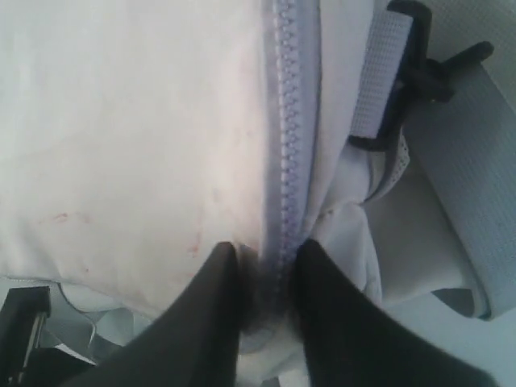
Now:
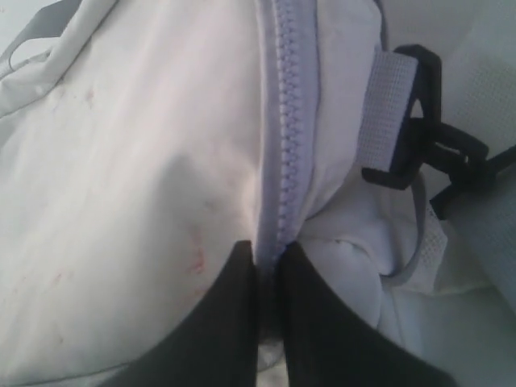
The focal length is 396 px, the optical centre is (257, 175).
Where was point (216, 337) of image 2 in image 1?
on the gripper
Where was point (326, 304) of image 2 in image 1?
on the gripper
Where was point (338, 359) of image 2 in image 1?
on the gripper
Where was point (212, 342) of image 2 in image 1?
on the gripper
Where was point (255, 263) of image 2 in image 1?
on the gripper
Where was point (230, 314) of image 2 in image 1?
on the gripper
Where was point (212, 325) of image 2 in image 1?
on the gripper
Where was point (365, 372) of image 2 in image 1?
on the gripper
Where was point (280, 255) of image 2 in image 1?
on the gripper
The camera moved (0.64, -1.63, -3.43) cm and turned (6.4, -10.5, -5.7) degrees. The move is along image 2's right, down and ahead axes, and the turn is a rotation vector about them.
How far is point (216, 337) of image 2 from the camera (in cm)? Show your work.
In image 1: it moves with the camera, so can't triangulate
Estimated depth: about 7.1 cm
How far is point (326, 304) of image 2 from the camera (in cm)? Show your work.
In image 1: it moves with the camera, so can't triangulate
Estimated depth: about 8.2 cm
